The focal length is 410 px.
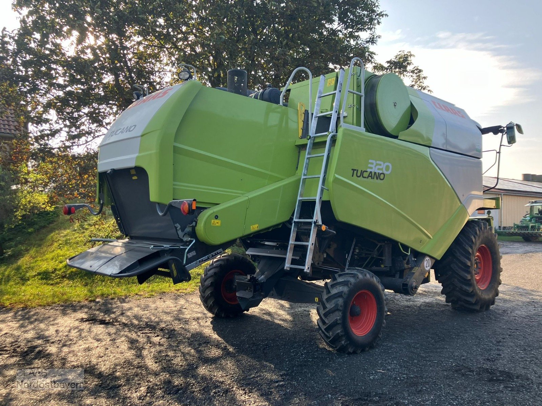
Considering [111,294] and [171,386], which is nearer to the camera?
[171,386]

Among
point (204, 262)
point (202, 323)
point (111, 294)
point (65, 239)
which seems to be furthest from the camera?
point (65, 239)

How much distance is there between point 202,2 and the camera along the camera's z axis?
8484 mm

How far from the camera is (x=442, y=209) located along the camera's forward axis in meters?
5.82

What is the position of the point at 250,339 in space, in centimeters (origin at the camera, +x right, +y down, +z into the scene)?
(-25, 166, 496)

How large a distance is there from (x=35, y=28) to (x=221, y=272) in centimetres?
653

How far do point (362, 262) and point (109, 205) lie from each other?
337 cm

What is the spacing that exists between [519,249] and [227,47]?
14.6m

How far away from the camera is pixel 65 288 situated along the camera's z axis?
8.09 meters

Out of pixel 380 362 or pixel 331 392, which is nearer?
pixel 331 392

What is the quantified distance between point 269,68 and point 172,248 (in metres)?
6.75

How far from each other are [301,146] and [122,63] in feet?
19.2

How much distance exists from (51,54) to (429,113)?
7523 mm

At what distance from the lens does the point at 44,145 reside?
877cm

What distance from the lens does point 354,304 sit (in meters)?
4.56

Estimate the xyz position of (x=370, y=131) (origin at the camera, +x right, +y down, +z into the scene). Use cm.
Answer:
(128, -92, 521)

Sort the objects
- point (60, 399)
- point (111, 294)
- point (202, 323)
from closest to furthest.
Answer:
point (60, 399), point (202, 323), point (111, 294)

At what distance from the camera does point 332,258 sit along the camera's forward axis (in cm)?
518

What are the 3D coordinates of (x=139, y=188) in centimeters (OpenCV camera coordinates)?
(-142, -15, 436)

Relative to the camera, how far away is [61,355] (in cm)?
438

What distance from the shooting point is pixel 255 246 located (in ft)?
18.0

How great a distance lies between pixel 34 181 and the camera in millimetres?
9797

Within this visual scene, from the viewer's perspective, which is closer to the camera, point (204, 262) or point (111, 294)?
point (204, 262)
